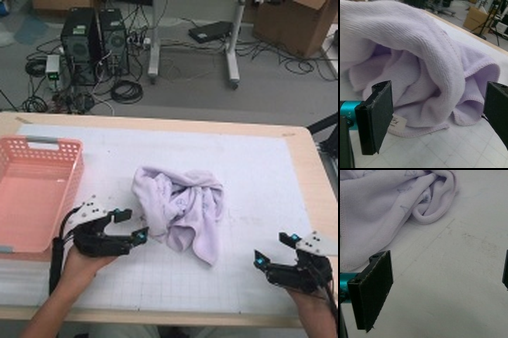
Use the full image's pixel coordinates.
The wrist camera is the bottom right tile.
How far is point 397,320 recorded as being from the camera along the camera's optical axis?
13.2 cm

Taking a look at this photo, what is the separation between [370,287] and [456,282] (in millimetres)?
98

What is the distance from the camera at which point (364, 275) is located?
0.071m

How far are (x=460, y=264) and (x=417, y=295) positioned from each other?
0.058 m

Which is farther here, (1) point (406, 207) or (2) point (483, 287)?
(1) point (406, 207)

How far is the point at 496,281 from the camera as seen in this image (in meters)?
0.148

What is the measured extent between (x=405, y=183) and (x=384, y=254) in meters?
0.160

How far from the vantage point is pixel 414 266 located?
17.0cm

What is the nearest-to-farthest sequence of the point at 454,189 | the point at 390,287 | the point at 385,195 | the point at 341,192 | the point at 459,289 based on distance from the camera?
the point at 390,287 → the point at 459,289 → the point at 341,192 → the point at 385,195 → the point at 454,189

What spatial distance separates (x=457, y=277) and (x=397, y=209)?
4.68 inches

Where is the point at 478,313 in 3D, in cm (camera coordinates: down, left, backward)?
(5.1, -4.7, -13.0)

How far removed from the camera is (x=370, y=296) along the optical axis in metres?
0.074

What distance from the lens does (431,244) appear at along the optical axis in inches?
7.52

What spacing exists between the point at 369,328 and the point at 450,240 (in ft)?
0.479

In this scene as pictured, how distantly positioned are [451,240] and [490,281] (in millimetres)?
71

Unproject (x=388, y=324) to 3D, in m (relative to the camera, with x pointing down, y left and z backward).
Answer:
(0.060, 0.030, -0.131)

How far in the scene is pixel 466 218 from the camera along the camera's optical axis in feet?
0.727

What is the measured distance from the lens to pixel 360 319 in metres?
0.068

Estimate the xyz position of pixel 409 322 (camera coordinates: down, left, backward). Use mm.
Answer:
(59, 12, -130)

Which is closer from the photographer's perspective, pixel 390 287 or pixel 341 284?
pixel 341 284

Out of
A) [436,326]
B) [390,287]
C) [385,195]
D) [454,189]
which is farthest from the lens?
[454,189]

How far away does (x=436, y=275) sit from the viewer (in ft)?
0.522

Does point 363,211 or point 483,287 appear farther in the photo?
point 363,211
